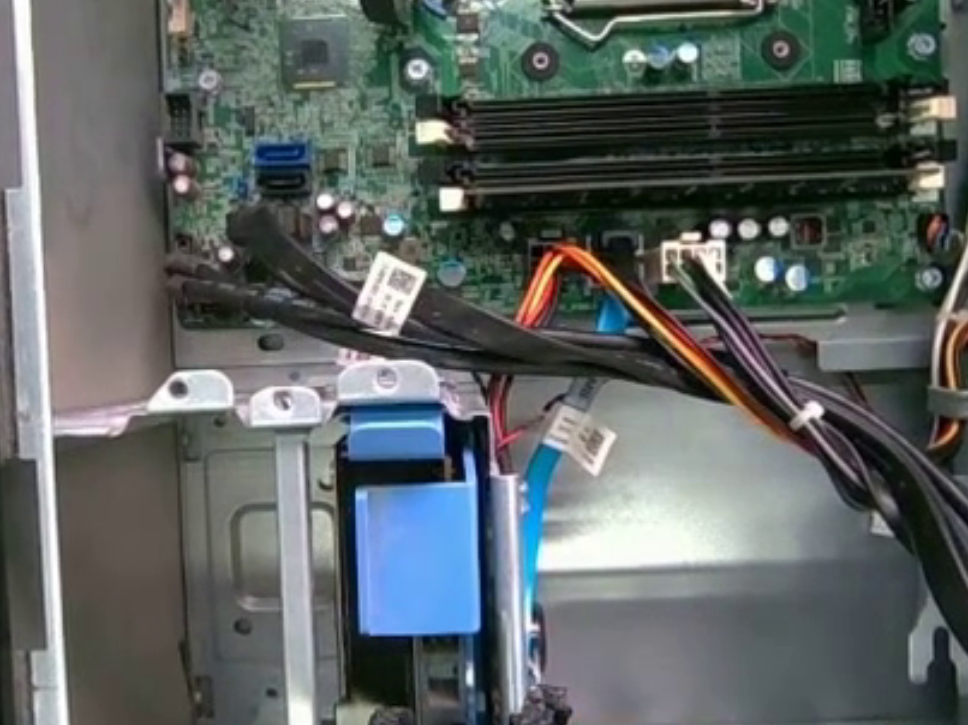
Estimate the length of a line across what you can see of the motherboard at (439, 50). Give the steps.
Real size ≈ 24.3 cm
Edges: (164, 50), (940, 50)
Apparent size = 940 - 164 = 776 px
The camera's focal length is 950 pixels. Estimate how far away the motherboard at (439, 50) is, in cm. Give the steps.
Distance = focal length * real size / apparent size = 950 * 24.3 / 776 = 29.7 cm
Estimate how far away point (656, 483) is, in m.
0.319
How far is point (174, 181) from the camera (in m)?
0.299
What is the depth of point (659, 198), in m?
0.286
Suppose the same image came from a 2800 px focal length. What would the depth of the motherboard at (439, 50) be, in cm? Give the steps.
Distance = focal length * real size / apparent size = 2800 * 24.3 / 776 = 87.7 cm
